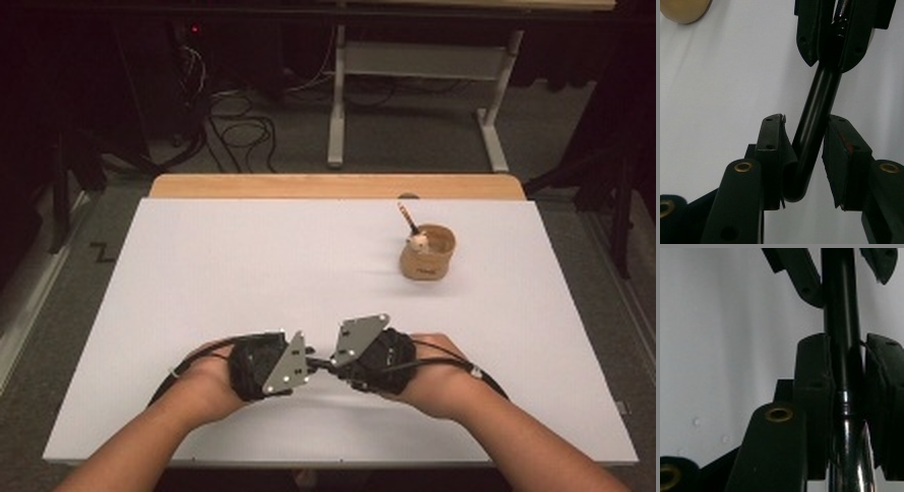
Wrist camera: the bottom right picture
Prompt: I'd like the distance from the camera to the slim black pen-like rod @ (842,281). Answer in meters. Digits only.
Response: 0.099

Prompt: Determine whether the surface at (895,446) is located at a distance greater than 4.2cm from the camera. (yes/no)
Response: yes

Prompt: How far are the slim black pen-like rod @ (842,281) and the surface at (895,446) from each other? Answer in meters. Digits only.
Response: 0.051

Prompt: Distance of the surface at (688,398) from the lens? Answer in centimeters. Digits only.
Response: 16.5

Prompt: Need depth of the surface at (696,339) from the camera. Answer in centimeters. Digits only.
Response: 17.2

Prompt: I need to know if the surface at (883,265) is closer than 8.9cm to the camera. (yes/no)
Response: no

